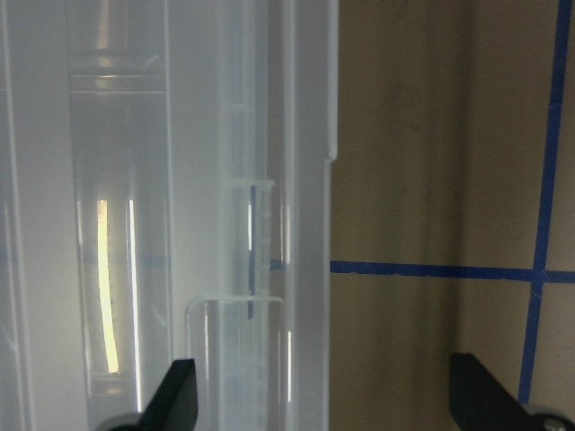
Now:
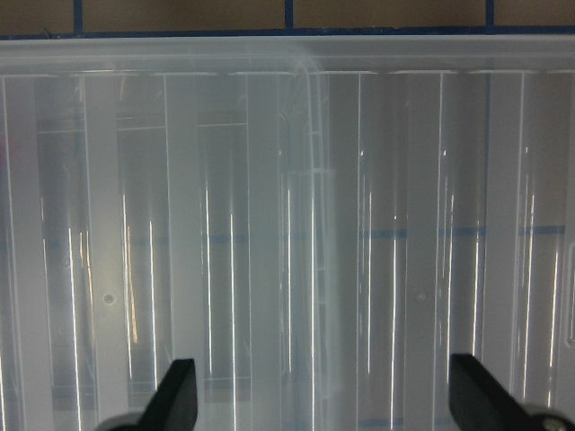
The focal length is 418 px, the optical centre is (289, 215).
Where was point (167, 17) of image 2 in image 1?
out of view
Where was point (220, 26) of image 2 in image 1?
out of view
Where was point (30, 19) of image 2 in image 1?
out of view
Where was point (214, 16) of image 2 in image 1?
out of view
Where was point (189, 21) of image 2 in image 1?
out of view
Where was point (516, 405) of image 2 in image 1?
on the gripper
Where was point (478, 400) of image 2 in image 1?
on the gripper
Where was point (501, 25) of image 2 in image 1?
out of view
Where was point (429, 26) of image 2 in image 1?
out of view
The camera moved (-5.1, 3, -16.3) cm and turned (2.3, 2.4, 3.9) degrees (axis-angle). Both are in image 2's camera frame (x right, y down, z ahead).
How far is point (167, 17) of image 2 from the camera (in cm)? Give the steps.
Match in image 1: out of view, so can't triangulate
Depth by eye ~ 47.7 cm
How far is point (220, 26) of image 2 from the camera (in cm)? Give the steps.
Match in image 1: out of view, so can't triangulate
Depth by eye ~ 48.1 cm
